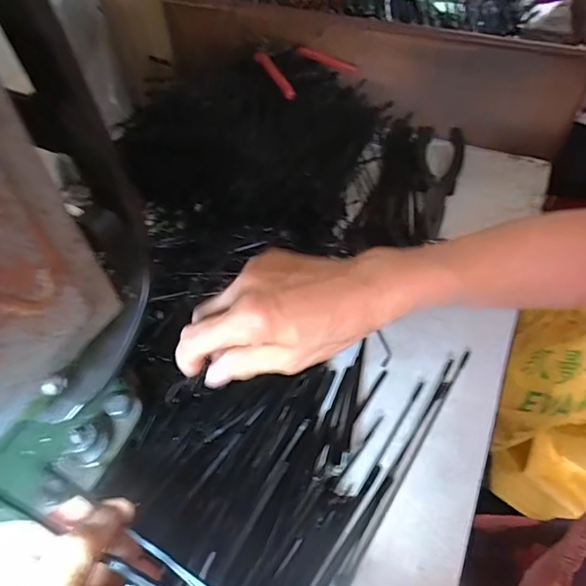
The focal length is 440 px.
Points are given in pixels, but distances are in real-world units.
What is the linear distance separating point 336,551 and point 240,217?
0.286m

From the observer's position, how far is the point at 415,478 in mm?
295

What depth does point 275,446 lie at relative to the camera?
30.7 cm

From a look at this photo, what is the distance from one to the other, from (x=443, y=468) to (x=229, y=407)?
15.4 centimetres

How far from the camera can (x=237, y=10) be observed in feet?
1.813

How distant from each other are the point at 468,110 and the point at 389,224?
0.189m

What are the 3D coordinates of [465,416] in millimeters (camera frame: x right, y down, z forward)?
(125, 90, 319)

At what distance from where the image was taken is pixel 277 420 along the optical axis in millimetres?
317

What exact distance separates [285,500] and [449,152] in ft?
1.409

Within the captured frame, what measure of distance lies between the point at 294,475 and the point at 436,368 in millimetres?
138

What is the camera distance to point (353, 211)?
461 mm

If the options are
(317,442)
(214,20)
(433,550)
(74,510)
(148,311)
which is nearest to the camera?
(74,510)

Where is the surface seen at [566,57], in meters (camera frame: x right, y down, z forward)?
(0.271, -0.232, 0.435)

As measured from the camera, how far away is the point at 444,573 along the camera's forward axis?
259 mm

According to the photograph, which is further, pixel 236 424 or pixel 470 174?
pixel 470 174

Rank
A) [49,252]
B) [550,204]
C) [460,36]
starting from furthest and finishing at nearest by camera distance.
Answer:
1. [550,204]
2. [460,36]
3. [49,252]

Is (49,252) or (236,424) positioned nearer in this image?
(49,252)

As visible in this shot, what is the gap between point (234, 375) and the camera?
26.2 centimetres

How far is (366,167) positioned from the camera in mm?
500

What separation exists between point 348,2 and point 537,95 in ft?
1.286

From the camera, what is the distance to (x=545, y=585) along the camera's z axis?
0.247 meters

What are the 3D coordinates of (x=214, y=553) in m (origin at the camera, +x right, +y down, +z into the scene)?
(-0.046, 0.155, 0.261)

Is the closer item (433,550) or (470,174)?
(433,550)
